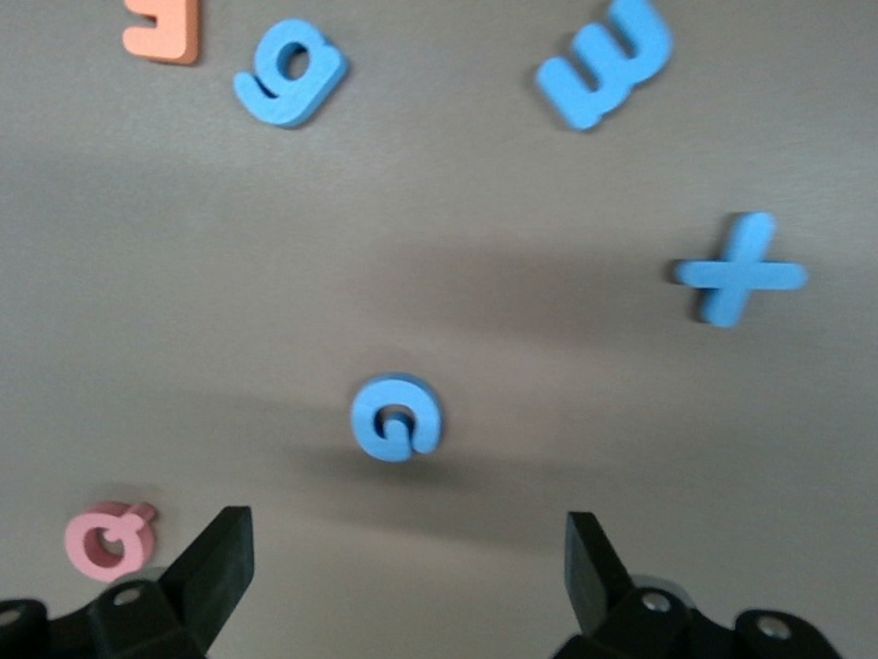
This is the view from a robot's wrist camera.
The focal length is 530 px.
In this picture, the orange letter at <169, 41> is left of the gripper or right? left
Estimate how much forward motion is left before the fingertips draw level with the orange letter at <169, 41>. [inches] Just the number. 0.6
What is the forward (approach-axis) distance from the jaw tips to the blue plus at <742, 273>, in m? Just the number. 0.015
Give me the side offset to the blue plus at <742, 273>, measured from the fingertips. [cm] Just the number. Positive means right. 10.8
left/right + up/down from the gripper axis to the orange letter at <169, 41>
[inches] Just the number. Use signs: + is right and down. [-3.0, -6.1]
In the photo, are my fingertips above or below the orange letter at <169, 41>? below
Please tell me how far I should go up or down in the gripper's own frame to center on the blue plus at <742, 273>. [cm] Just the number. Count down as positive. -8.1
